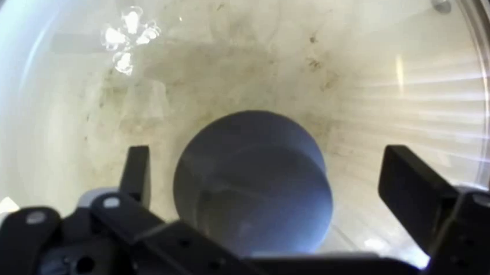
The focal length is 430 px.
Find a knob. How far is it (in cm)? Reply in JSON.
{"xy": [249, 173], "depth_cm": 16.0}
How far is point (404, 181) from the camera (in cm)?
14.4
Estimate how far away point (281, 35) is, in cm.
26.0
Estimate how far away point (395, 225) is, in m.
0.268
